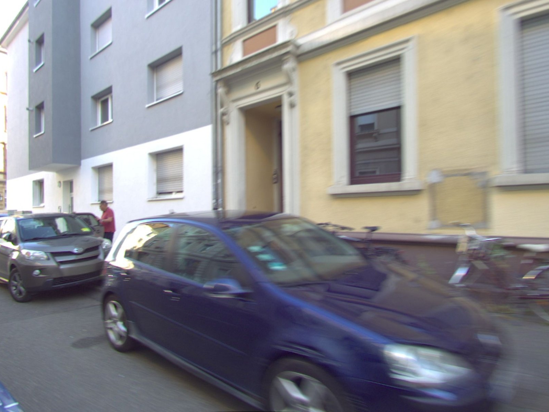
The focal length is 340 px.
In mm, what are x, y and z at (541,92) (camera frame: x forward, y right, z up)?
(4627, 3442, 1428)

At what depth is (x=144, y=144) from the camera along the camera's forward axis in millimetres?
10104

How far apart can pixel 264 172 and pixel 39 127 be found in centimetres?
1103

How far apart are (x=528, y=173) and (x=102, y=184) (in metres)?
12.6

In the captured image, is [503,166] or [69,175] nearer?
[503,166]

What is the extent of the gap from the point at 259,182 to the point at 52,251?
4.60 m

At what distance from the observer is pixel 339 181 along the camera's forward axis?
617 cm

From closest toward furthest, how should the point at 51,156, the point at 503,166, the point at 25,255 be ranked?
the point at 503,166, the point at 25,255, the point at 51,156

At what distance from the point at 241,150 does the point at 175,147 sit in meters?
2.45

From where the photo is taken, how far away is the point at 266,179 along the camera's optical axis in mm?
8663

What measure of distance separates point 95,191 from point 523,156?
12862 millimetres

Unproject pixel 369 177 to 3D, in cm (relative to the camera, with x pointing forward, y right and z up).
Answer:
(607, 165, 48)

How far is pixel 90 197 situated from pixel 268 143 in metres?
7.89

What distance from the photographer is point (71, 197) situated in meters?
14.4

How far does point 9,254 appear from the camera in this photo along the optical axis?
595 cm

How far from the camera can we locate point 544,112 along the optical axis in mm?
4593

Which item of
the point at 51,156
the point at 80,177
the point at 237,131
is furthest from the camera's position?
the point at 80,177

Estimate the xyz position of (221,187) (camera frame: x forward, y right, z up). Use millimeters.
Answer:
(7959, -1242, 413)

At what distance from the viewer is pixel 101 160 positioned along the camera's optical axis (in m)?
12.0

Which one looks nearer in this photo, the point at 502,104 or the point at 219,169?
the point at 502,104

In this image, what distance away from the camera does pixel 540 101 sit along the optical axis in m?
4.62

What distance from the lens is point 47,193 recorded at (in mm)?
15566

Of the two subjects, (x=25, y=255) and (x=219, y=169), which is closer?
(x=25, y=255)
